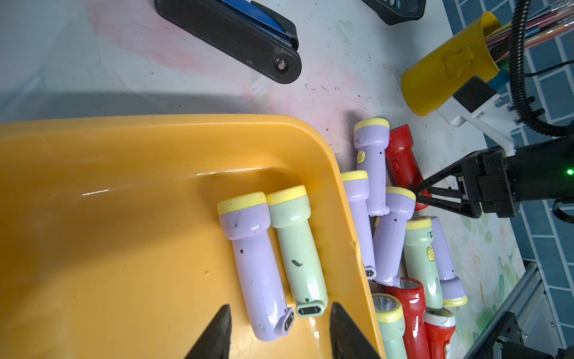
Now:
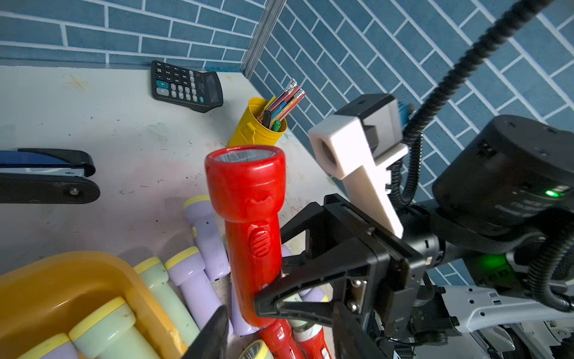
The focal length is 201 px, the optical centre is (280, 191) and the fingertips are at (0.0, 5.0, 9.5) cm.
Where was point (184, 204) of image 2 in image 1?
[358, 123]
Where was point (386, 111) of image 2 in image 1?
out of view
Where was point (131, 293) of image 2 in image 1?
[323, 187]
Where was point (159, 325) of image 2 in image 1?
[344, 229]
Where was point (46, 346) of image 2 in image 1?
[252, 198]
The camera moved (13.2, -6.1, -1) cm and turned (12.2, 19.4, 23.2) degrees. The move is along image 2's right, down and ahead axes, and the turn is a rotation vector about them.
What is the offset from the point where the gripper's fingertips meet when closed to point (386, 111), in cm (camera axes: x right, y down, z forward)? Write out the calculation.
In image 1: out of view, so can't triangulate
Depth ≈ 11.8 cm
Right of the camera ≈ 6.2 cm
Down from the camera ≈ -4.4 cm
From the fingertips = (right, down, depth) − fingertips = (6.2, -4.4, 11.8) − (0.0, 5.0, 9.5) = (6.2, -9.4, 2.3) cm
Between the fingers? no
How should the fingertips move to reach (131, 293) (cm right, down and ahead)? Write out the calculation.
In image 1: (323, 187)
Lens distortion: small
With the camera's turn undone = (323, 187) rotated by (-12.2, -19.4, -23.2) degrees = (260, 226)
Disparity in x = 260 − 131 = 129 px
Pixels from centre = 260 − 280 = -20 px
Depth = (focal length × move right − pixels from centre × move ahead) / disparity = (201 × 13.2 − (-20) × (-1)) / 129 = (2653.2 − 20) / 129 = 2633.2 / 129 = 20.4 cm
Right of the camera ≈ -15.1 cm
Down from the camera ≈ 9.6 cm
From the fingertips = (right, down, depth) − fingertips = (-15.1, 9.6, 20.4) − (0.0, 5.0, 9.5) = (-15.1, 4.6, 10.9) cm
Between the fingers? no
